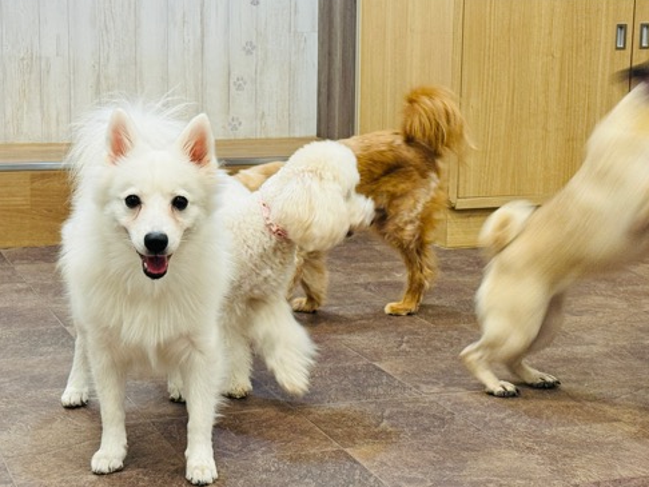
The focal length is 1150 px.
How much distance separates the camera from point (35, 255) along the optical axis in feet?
15.1

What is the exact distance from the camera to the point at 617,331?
3552mm

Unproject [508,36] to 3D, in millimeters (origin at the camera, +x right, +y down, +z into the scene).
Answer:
(751, -847, 4687)

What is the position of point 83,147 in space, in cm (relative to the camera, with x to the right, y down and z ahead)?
(-54, -21, 254)

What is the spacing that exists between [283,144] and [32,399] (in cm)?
288

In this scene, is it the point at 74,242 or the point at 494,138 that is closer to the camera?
the point at 74,242

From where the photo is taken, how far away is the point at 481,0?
15.2 feet

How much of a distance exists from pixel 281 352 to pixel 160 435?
385 millimetres

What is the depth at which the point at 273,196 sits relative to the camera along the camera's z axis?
2.86 m

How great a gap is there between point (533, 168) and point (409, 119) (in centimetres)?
126

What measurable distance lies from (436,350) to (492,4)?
186cm

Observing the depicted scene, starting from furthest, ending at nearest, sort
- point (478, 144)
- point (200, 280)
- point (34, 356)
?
point (478, 144) → point (34, 356) → point (200, 280)

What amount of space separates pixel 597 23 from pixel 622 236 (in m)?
2.40

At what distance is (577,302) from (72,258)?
2076mm

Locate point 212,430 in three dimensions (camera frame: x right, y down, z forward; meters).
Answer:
(-0.26, 0.43, 2.63)

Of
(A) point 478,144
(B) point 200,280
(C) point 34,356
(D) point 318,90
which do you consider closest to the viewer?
(B) point 200,280

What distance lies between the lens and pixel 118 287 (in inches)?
90.9

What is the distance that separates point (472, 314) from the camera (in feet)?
12.3

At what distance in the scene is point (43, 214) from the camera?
4.77 m

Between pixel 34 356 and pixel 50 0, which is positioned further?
pixel 50 0

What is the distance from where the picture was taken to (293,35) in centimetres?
573

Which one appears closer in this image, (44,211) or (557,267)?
(557,267)

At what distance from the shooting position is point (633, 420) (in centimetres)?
274
